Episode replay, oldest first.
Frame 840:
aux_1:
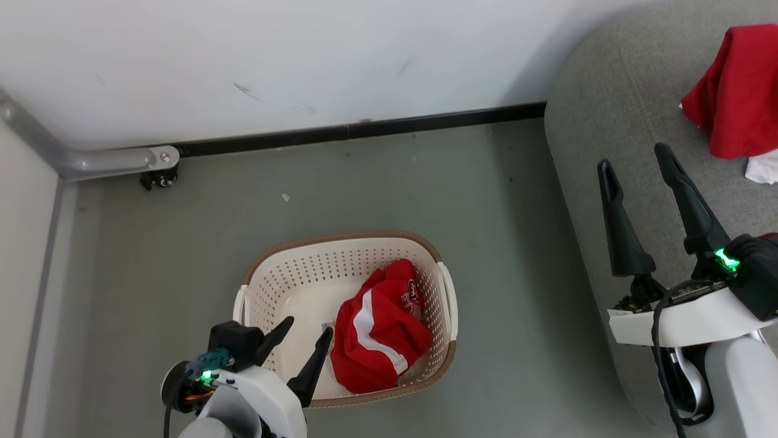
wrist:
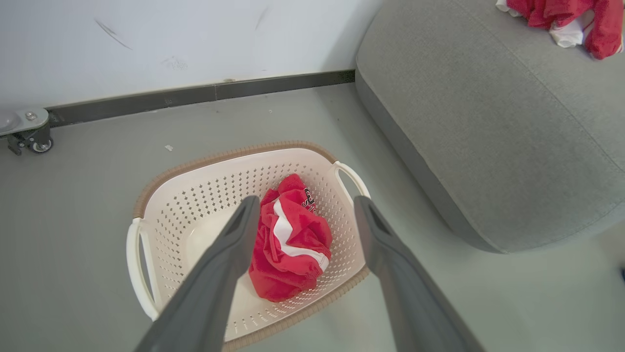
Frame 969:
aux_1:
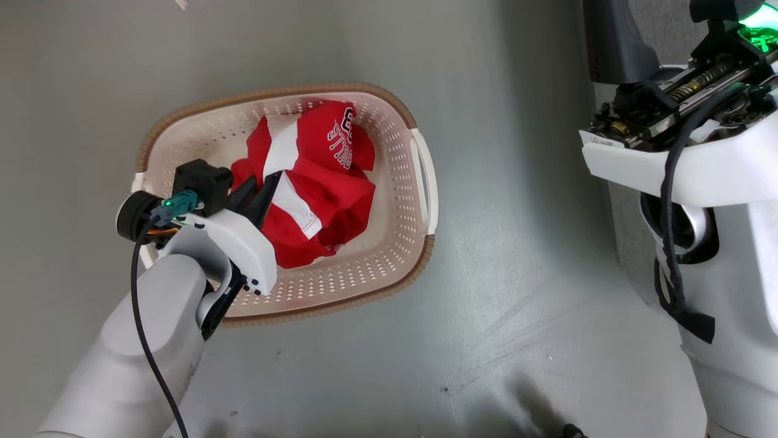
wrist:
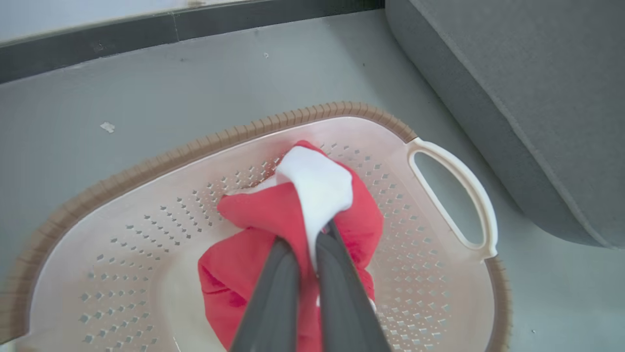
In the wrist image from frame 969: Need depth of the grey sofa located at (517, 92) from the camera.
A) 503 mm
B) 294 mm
B)
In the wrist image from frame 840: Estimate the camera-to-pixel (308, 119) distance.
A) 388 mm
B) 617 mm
B)
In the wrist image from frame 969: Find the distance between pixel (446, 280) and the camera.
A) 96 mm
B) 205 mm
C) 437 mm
B)
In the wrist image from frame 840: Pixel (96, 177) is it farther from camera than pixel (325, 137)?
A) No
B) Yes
A)
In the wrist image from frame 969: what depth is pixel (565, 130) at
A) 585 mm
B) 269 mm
B)
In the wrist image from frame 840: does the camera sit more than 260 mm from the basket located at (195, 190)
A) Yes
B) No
A)
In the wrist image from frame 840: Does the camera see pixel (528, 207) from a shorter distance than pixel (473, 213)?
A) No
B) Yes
B)
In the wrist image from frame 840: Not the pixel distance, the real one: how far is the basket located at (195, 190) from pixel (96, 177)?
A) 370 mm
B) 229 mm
B)
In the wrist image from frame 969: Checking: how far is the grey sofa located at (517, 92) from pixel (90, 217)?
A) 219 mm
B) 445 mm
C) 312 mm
B)
